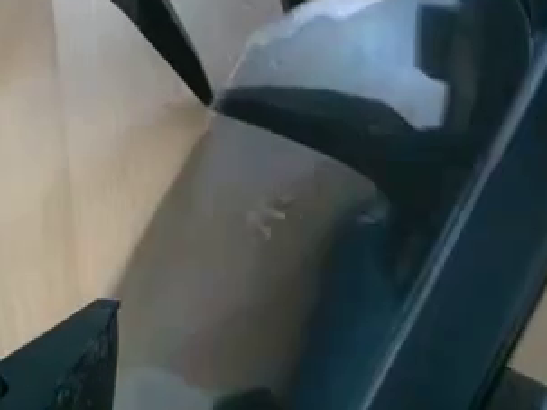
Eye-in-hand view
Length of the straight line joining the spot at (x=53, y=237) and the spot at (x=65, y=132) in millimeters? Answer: 42 mm.
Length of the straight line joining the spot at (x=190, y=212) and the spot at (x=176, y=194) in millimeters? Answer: 10 mm.
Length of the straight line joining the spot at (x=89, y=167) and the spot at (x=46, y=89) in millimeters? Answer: 42 mm.
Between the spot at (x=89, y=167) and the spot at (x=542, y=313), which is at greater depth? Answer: The spot at (x=89, y=167).
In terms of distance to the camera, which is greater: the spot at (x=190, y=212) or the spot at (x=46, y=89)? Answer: The spot at (x=46, y=89).
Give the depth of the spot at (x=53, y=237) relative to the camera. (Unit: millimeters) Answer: 199 mm.
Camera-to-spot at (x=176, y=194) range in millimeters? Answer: 197 mm.
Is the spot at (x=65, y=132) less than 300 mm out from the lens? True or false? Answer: True.
